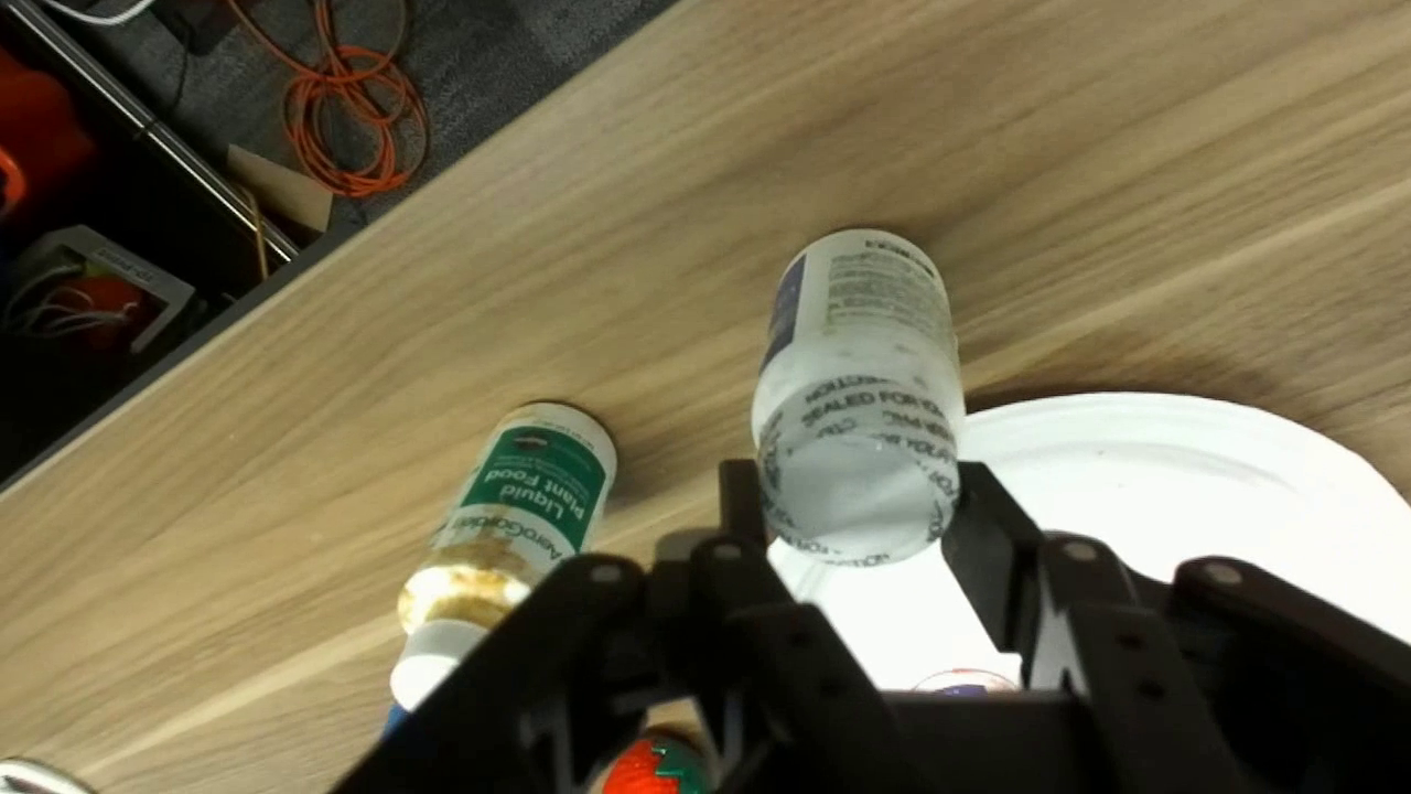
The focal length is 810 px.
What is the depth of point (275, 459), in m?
0.282
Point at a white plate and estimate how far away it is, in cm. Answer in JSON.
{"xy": [1187, 478], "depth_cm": 24.5}
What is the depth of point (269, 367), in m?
0.261
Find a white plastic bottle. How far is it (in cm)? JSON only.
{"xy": [860, 395], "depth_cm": 15.5}
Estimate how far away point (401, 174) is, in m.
1.342
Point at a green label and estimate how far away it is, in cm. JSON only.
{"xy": [541, 475], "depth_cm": 22.5}
